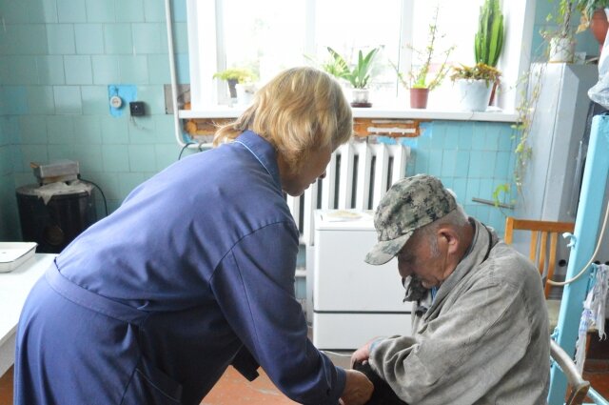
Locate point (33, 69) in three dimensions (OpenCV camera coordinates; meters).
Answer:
(-1.64, -0.81, 2.92)

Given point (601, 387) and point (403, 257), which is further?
point (601, 387)

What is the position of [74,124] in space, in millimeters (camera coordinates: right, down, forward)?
(-1439, -488, 3023)

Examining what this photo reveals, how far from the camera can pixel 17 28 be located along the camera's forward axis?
2.85 metres

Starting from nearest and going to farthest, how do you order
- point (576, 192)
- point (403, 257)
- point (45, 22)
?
1. point (403, 257)
2. point (576, 192)
3. point (45, 22)

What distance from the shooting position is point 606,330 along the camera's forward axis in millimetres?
2652

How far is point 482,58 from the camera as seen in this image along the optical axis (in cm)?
311

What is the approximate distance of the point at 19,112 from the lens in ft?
9.81

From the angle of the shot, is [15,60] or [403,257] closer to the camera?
[403,257]

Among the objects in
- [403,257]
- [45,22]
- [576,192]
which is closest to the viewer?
[403,257]

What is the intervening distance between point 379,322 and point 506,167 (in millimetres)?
1296

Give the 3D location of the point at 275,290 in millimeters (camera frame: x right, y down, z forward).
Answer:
(-57, 172, 952)

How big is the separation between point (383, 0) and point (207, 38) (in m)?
1.16

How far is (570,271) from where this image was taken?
5.80 ft

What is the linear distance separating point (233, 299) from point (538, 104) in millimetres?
2289

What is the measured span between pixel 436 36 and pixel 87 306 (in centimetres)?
276

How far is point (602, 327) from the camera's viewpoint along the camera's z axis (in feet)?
6.19

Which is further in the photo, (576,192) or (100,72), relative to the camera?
(100,72)

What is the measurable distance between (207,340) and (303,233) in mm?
2104

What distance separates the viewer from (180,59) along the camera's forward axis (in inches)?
115

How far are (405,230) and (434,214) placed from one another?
0.25 feet

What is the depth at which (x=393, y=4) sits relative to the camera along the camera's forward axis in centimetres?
312

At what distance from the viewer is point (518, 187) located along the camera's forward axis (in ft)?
9.64
